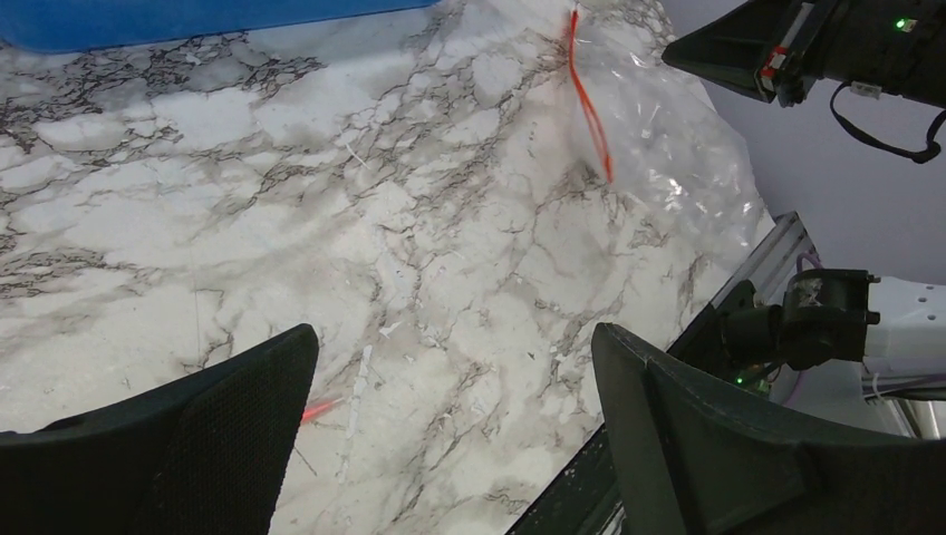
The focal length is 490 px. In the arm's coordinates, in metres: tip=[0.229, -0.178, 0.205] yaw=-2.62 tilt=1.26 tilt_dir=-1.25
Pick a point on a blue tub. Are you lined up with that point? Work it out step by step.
Blue tub: at (44, 25)
Going straight down, the gripper lands at: (302, 387)
Offset right in the picture: about -0.161 m
Offset up in the picture: about 0.180 m
Picture right, in the arm's axes = (cos(yaw), sin(yaw)) = (cos(-2.62), sin(-2.62)) = (-0.867, -0.498)
Picture up, in the arm's axes = (-sin(yaw), cos(yaw)) = (0.498, -0.867)
Move = offset right * picture right + offset up * picture up = -0.161 * (-0.867, -0.498) + 0.180 * (0.498, -0.867) = (0.229, -0.076) m
Target = tip + move = (0.229, -0.178) + (0.229, -0.076) = (0.458, -0.254) m
Distance to move = sqrt(0.229^2 + (-0.076)^2) = 0.241 m
Lined up (within 0.02 m)? 0.241 >= 0.02, so no
